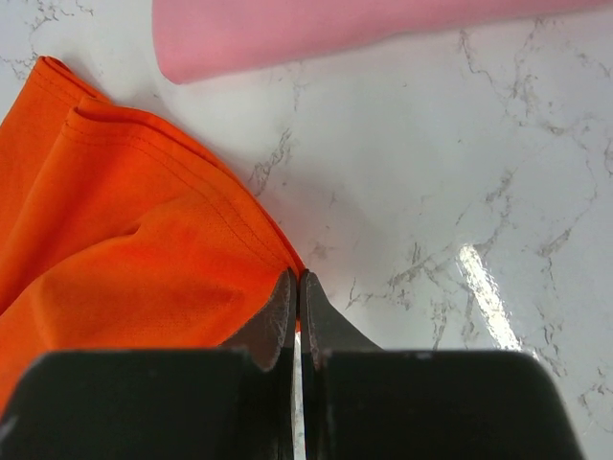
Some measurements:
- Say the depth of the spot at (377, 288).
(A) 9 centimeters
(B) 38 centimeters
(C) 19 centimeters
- C
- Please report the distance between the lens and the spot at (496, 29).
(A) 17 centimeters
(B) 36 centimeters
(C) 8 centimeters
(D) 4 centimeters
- A
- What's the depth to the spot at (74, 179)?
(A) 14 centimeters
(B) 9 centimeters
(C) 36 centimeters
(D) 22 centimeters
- D
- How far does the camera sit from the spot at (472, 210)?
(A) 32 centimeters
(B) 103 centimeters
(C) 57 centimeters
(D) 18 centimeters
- D
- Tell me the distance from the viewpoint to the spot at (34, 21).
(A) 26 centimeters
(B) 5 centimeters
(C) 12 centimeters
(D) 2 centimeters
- A
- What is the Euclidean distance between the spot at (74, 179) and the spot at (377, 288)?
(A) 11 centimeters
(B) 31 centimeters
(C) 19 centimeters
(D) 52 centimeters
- C
